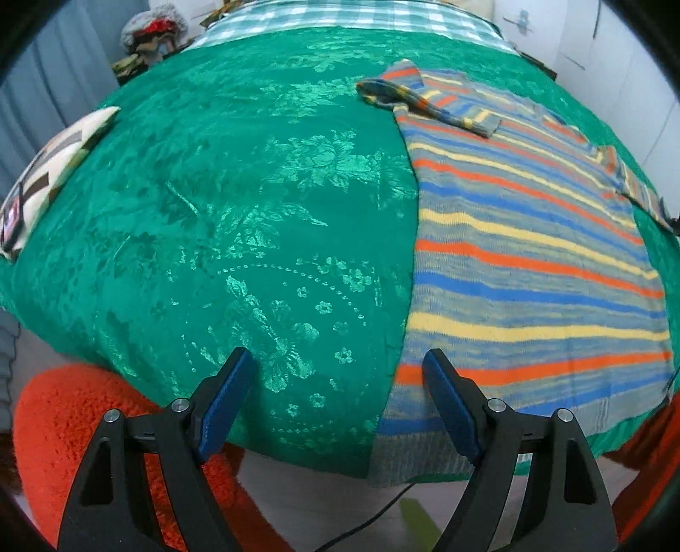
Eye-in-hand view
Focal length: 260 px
<question>The striped knit sweater at pixel (531, 254) or the green bedspread at pixel (233, 212), farther from camera? Return JSON.</question>
<answer>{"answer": "green bedspread"}</answer>
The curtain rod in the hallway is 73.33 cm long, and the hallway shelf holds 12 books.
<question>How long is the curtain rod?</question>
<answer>73.33 cm</answer>
<question>Need depth of the point at (396, 192) from the camera. Answer in cm. Return JSON.</question>
<answer>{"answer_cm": 16.6}</answer>
<question>The green bedspread at pixel (233, 212) is how far from the striped knit sweater at pixel (531, 254), in cm? Return JSON.</question>
<answer>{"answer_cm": 20.2}</answer>
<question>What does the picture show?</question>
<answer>A striped knit sweater lies on a bed with a shiny green bedspread, with a two-fingered gripper in front.</answer>
<question>As seen in the photo, which lies farther from the camera: the point at (185, 404) or the point at (213, 362)? Return JSON.</question>
<answer>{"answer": "point at (213, 362)"}</answer>
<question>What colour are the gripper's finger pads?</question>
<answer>Dark blue</answer>
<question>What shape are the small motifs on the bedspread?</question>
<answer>Flower-shaped</answer>
